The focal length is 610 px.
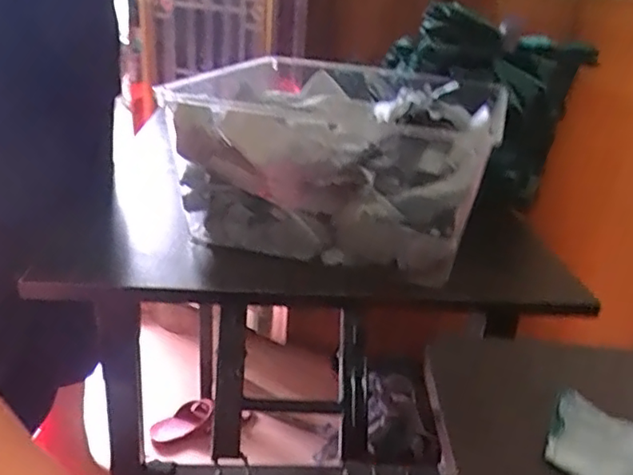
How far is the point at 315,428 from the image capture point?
149.1 centimetres

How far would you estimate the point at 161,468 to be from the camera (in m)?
0.651

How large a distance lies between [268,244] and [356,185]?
100 mm

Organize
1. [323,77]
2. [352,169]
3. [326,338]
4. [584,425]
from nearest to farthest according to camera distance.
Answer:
[584,425] < [352,169] < [323,77] < [326,338]

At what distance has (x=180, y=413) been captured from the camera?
4.772 ft

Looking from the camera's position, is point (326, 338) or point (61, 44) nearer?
point (61, 44)

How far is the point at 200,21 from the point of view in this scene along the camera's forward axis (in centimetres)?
140.3

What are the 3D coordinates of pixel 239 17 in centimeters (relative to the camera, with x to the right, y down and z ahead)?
(-17.1, -48.7, 135.1)

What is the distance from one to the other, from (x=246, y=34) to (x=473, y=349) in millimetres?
1033

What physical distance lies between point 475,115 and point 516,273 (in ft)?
0.590

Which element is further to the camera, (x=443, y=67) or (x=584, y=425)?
(x=443, y=67)

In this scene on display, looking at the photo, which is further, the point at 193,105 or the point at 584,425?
the point at 193,105

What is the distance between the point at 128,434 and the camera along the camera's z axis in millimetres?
605

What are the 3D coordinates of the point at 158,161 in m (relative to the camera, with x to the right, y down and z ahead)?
(-0.466, -0.223, 1.802)

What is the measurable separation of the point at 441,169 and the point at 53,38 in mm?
488

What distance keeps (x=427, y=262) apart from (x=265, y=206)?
0.153 metres

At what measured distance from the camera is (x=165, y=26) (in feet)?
4.785

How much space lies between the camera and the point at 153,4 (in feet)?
4.861

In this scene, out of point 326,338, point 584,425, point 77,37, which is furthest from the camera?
point 326,338

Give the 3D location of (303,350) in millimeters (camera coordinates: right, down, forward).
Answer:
(-38, 323, 1743)

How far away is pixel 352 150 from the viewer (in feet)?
1.823

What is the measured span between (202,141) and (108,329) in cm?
18.3

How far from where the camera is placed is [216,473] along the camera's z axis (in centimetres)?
64.0
